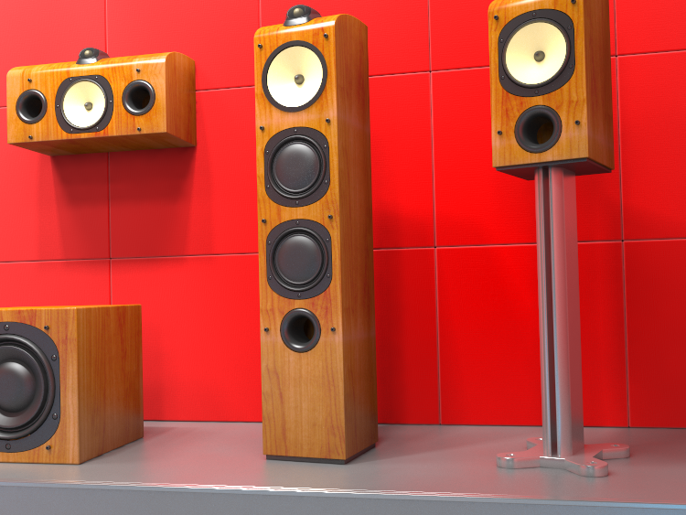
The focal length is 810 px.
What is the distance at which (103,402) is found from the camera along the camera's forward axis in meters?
1.95

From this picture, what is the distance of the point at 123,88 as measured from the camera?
7.38 feet

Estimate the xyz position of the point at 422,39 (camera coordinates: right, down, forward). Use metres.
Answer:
(0.22, -0.62, 2.33)

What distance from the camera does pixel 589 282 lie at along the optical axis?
222 centimetres

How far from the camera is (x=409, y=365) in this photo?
2.30 metres

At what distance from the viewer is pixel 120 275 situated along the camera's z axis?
97.6 inches

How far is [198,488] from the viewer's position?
1583mm

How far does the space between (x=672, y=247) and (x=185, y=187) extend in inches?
54.7

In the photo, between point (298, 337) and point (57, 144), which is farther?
point (57, 144)

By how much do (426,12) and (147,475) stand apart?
4.82 feet

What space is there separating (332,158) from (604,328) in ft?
3.03

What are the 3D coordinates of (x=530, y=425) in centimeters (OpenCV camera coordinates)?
(51, 46, 224)

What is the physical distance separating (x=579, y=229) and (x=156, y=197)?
1238 mm

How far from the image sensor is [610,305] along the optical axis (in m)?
2.21

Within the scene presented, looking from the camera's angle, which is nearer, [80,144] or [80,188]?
[80,144]

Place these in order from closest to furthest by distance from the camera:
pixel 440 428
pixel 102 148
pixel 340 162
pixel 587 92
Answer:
pixel 587 92 < pixel 340 162 < pixel 440 428 < pixel 102 148

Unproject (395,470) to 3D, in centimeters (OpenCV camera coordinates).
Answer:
(11, 45, 172)

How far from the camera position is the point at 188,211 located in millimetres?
2444

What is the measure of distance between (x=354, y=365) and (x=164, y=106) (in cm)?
92

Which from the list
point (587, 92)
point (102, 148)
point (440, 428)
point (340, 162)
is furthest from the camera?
point (102, 148)

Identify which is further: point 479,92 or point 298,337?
point 479,92

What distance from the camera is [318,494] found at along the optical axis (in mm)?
1537

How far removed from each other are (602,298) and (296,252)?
90 centimetres
